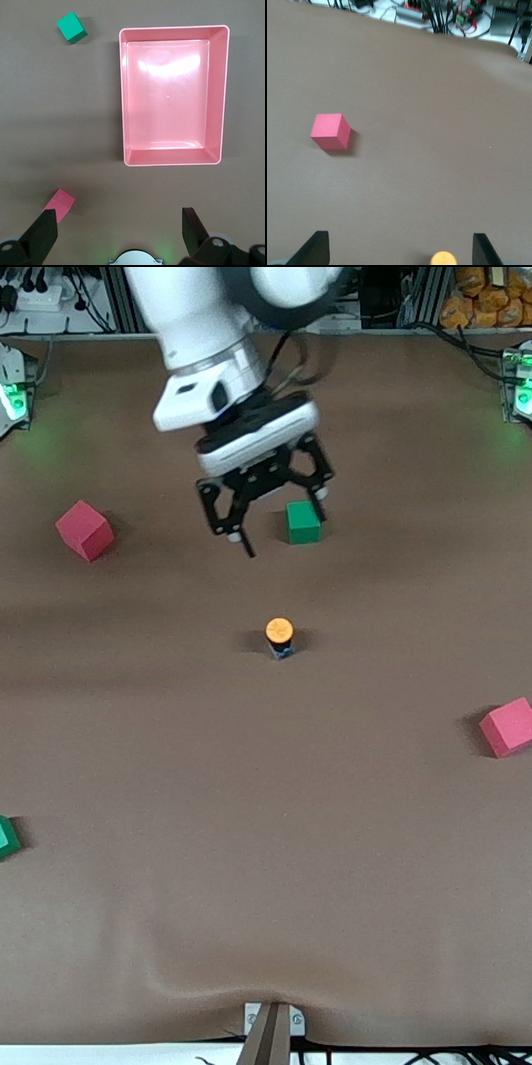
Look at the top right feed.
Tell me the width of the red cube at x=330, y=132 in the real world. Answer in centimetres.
8.4
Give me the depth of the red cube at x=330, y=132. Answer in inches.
20.1
